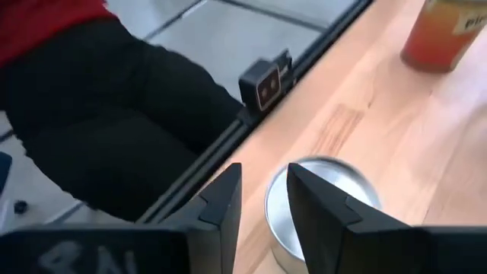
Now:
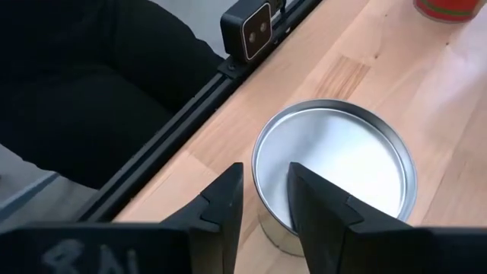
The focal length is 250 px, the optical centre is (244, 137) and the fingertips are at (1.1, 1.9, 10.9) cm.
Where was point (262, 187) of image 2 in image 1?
[273, 224]
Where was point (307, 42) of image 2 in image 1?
[310, 91]
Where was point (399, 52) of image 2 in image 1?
[389, 101]
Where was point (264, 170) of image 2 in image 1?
[276, 213]
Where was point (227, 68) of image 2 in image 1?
[244, 116]
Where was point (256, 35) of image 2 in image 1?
[267, 90]
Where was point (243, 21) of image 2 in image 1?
[257, 83]
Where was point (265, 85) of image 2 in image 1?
[275, 129]
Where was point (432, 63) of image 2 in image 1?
[418, 110]
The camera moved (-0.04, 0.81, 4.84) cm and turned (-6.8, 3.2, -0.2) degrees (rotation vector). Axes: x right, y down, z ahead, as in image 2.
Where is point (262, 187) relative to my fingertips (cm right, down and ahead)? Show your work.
In image 1: (273, 224)
Lens distortion: small
Corrected for the turn = (273, 224) rotated by (6.8, -3.2, 0.2) degrees = (258, 192)
Disparity in y = 192 - 187 = 5 px, too small to triangulate
Estimated depth ~ 10.5 cm
Right of the camera = (x - centre x) * depth / focal length = (262 - 244) * 10.5 / 250 = 0.8 cm
Down from the camera = (y - centre y) * depth / focal length = (187 - 137) * 10.5 / 250 = 2.1 cm
From the fingertips = (right, down, depth) - fingertips = (0.8, 2.1, 10.5) - (1.1, 1.9, 10.9) = (-0.3, 0.2, -0.4) cm
Between the fingers? yes
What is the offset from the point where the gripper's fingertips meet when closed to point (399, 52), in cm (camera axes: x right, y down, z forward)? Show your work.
In image 1: (389, 101)
Lens distortion: small
Corrected for the turn = (389, 101) rotated by (6.8, -3.2, 0.2) degrees = (374, 72)
Disparity in x = 374 - 399 = -25 px
Pixels from centre = 374 - 244 = 130 px
Depth = (focal length * move right - pixels from centre * move ahead) / disparity = (250 * (-0.04) - 130 * 4.84) / (-25) = (-10 - 629.2) / (-25) = -639.2 / (-25) = 25.6 cm
Right of the camera ~ 16.2 cm
Down from the camera ~ -8.9 cm
From the fingertips = (right, down, depth) - fingertips = (16.2, -8.9, 25.6) - (1.1, 1.9, 10.9) = (15.1, -10.8, 14.7) cm
Between the fingers? no
